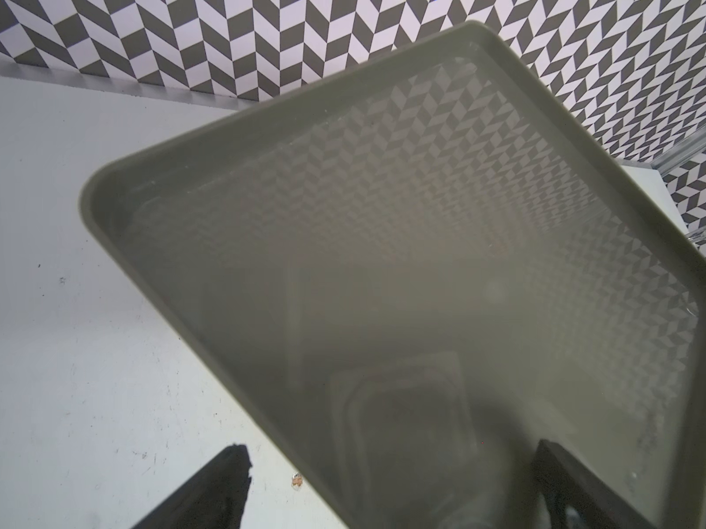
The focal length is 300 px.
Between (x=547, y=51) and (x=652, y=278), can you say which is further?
(x=547, y=51)

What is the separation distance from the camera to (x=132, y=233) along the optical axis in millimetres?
94

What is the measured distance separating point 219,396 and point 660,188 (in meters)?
0.915

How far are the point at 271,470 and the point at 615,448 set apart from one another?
239 mm

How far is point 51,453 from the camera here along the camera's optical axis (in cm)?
21.7

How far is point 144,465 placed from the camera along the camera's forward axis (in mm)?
227

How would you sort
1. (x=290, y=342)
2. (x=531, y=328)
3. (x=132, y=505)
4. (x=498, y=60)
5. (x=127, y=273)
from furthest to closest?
(x=132, y=505) > (x=498, y=60) > (x=531, y=328) > (x=290, y=342) > (x=127, y=273)

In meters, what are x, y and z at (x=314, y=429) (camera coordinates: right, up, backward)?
(-0.011, -0.046, -0.086)

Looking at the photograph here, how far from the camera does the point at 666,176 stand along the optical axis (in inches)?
25.39

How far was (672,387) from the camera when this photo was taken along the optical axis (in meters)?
0.120

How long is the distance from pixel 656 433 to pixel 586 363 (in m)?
0.038

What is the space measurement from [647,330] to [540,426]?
0.266 feet

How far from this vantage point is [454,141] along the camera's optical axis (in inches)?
5.44

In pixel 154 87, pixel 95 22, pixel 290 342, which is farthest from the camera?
pixel 154 87

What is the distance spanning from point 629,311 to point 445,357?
0.332ft

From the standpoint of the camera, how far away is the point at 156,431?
0.236 meters

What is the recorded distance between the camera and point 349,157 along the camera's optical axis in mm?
123

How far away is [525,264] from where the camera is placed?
0.126m

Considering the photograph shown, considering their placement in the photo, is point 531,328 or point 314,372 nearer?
point 314,372

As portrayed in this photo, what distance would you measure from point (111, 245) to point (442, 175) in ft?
0.385

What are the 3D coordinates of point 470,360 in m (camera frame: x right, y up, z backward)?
(0.043, -0.033, -0.105)

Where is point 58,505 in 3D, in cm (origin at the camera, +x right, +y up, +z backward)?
(-20.0, -15.4, -20.8)

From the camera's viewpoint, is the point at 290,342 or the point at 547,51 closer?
the point at 290,342
